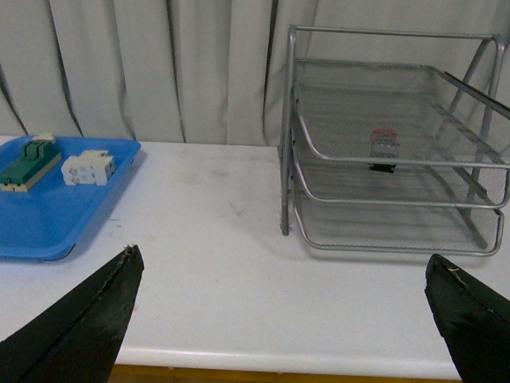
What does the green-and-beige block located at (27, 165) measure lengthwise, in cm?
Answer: approximately 11.7 cm
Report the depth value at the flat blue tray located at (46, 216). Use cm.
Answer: approximately 52.5 cm
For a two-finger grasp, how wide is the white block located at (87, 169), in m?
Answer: approximately 0.086 m
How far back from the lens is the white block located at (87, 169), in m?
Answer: approximately 0.584 m
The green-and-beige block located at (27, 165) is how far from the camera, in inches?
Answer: approximately 23.3 in
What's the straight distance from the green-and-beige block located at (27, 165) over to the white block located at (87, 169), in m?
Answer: approximately 0.107 m
